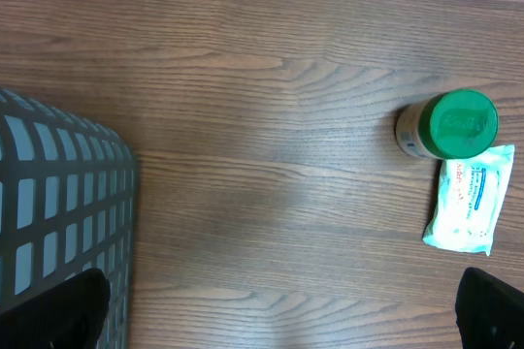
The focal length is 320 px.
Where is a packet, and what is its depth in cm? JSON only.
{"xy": [474, 178], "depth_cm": 35.3}
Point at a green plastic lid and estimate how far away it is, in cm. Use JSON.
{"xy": [459, 119], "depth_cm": 29.1}
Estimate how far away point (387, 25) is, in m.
0.368
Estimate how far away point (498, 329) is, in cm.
7.8
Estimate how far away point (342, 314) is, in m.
0.393
